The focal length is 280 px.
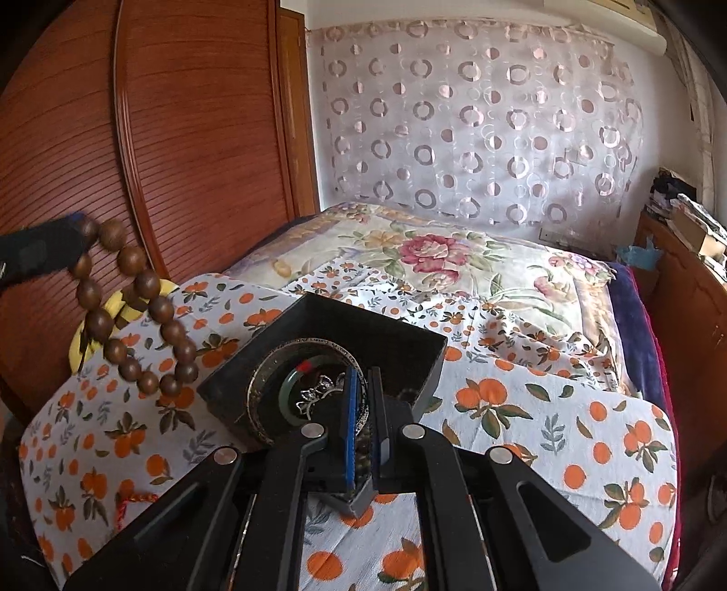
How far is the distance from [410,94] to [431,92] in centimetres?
14.4

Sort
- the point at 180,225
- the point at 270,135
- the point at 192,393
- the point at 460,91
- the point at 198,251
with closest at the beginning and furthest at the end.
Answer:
the point at 192,393 < the point at 180,225 < the point at 198,251 < the point at 270,135 < the point at 460,91

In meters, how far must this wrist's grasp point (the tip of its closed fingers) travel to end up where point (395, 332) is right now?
0.080

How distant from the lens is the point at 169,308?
9.7cm

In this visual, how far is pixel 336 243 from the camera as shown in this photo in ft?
3.443

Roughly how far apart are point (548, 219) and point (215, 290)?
1.943m

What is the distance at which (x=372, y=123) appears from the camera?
5.594ft

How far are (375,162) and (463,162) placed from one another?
65.6cm

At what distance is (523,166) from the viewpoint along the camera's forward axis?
1.416 metres

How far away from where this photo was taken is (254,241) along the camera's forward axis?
3.664ft

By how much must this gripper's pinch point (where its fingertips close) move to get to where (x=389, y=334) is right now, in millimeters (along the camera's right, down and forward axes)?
(19, -15, 78)

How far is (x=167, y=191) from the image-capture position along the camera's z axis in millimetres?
686

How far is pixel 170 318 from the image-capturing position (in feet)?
0.320

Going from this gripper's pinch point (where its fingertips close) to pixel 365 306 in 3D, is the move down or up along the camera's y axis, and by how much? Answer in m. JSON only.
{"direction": "up", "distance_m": 0.036}

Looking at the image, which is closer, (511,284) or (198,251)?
(511,284)

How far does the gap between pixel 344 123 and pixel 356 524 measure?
2247 millimetres

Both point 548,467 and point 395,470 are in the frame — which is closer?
point 395,470

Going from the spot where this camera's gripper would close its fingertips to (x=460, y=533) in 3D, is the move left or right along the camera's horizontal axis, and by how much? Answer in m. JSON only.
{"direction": "right", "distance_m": 0.019}

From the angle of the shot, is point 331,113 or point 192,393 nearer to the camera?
point 192,393

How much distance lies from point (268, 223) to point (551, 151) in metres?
1.721

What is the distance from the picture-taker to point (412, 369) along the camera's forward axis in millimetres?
204

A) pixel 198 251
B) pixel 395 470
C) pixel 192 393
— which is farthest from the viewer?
pixel 198 251

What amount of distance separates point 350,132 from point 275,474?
2.217 metres

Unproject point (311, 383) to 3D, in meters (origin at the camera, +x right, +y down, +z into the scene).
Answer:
(-0.041, 0.061, 0.217)

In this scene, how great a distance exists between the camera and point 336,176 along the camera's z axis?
6.835 feet

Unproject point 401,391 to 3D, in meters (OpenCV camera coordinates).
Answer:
(0.031, 0.067, 0.213)

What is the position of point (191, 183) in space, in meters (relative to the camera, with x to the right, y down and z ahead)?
(-0.583, -0.419, 0.761)
